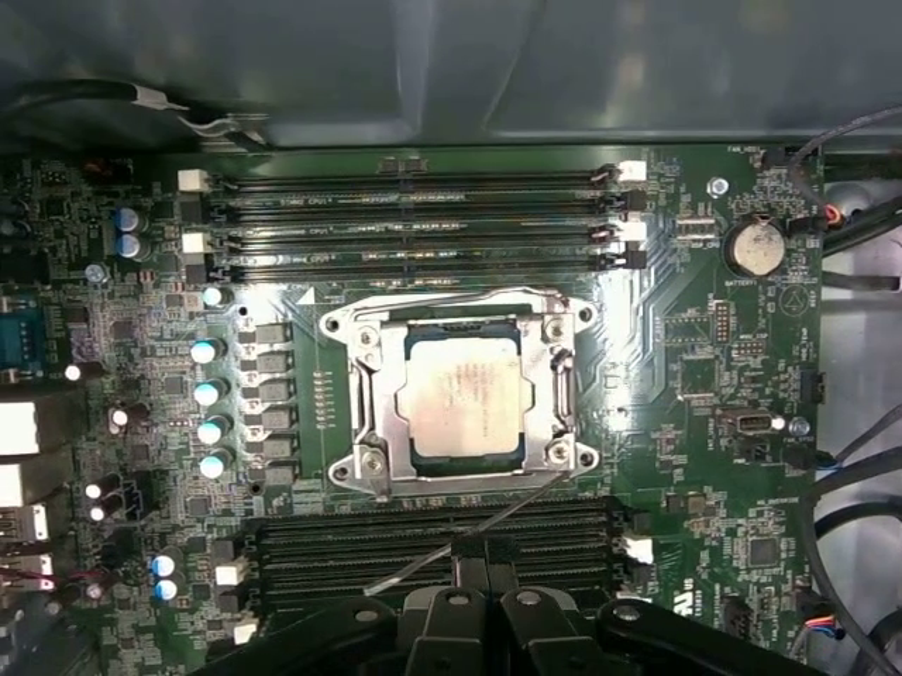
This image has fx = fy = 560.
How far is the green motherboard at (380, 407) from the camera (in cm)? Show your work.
Real size ≈ 28.2 cm
Edge pixels: (89, 417), (822, 393)
Apparent size = sqrt((822 - 89)^2 + (417 - 393)^2) = 733 px
Distance from the camera = focal length * real size / apparent size = 560 * 28.2 / 733 = 21.5 cm
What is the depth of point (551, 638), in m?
0.096
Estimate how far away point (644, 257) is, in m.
0.196
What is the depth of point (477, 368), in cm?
20.5
